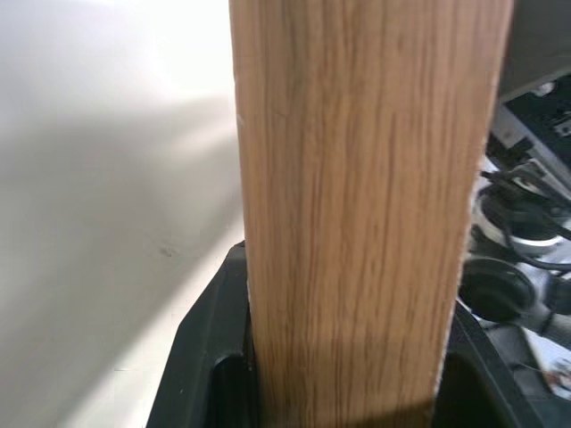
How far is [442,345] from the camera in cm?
5.8

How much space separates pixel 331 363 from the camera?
0.06m

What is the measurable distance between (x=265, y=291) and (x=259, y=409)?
0.082 ft

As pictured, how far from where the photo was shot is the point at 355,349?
57mm

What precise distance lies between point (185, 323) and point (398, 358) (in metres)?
0.04

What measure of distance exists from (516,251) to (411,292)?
0.28 m

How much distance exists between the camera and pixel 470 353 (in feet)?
0.20

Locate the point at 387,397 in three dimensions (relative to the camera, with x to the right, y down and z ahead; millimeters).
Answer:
(18, 31, 60)

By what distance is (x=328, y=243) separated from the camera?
0.176ft

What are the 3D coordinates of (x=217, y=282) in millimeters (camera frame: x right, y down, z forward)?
(-14, 14, 74)

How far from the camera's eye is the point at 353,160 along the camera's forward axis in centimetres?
5.1

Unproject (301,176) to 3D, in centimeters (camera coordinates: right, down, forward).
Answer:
(0.2, -0.6, 5.2)

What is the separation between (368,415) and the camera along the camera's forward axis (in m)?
0.06

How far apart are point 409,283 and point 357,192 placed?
17 mm

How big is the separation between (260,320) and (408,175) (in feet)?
0.11

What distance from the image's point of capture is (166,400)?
55 millimetres

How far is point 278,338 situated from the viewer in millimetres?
58
